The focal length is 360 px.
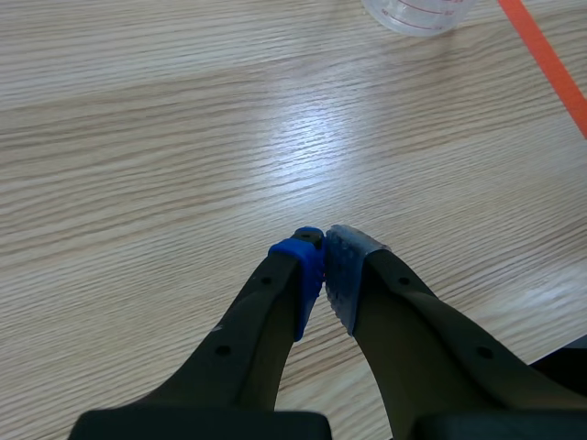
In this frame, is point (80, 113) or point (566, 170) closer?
point (80, 113)

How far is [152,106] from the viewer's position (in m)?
0.181

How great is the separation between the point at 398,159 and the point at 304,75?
71 mm

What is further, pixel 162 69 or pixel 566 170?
pixel 566 170

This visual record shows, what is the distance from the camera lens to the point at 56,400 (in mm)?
138

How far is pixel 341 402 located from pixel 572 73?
0.861 feet

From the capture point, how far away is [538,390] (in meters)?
0.057

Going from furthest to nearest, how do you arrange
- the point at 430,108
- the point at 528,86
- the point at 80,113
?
the point at 528,86 → the point at 430,108 → the point at 80,113

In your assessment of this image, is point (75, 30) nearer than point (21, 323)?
No

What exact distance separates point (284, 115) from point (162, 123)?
63mm

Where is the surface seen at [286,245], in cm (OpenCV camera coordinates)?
(-0.3, 0.5, 10.7)

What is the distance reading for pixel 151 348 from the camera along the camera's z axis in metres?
0.150

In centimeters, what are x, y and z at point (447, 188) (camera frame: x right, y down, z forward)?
(8.3, -2.1, 19.8)

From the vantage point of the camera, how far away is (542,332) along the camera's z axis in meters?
0.183

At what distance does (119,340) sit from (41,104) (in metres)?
0.119

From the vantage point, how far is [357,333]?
10.9 cm

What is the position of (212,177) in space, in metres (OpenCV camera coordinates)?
(-0.041, -0.024, 0.176)

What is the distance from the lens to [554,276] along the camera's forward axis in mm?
194

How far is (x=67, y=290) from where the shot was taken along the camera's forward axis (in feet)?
0.493

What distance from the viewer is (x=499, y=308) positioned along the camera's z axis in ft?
0.601

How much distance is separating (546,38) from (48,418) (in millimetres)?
357

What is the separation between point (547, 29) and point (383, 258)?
0.861 feet

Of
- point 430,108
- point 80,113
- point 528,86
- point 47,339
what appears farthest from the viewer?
point 528,86
